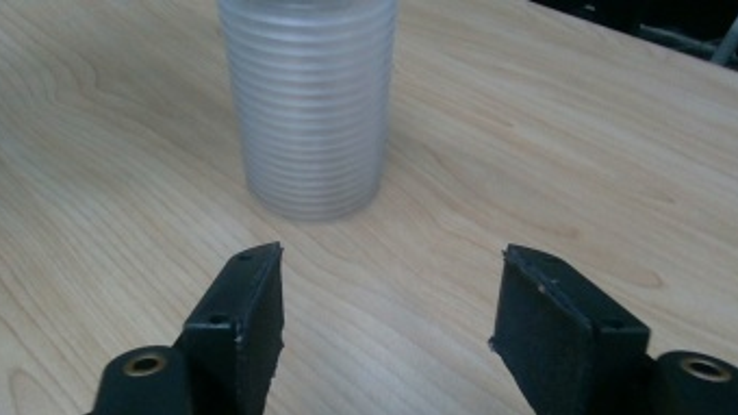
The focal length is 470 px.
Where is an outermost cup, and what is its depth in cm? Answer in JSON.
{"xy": [309, 46], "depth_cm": 16.3}
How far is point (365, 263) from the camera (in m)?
0.216
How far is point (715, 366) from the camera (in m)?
0.066
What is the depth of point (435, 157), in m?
0.272
